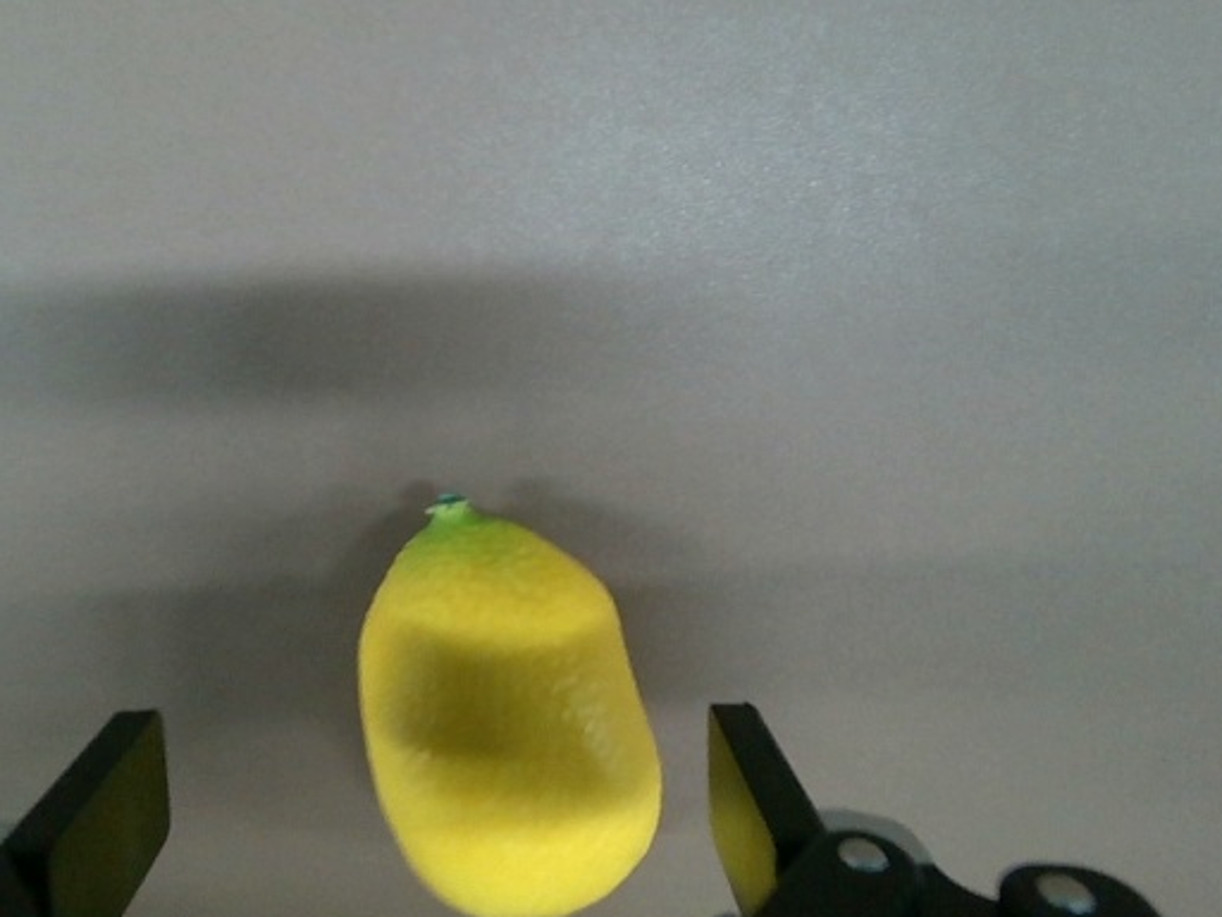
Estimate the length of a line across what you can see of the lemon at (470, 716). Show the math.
Real size: about 5.5 cm
Opposite edges: (368, 746), (631, 670)
Size in pixels = sqrt((631 - 368)^2 + (746 - 670)^2) = 274 px
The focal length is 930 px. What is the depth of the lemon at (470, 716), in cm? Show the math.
Depth = focal length * real size / size in pixels = 930 * 5.5 / 274 = 18.7 cm
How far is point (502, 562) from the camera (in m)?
0.191
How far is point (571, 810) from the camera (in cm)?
17.0
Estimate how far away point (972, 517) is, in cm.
21.9
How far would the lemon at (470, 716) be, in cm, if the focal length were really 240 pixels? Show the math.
Depth = focal length * real size / size in pixels = 240 * 5.5 / 274 = 4.8 cm
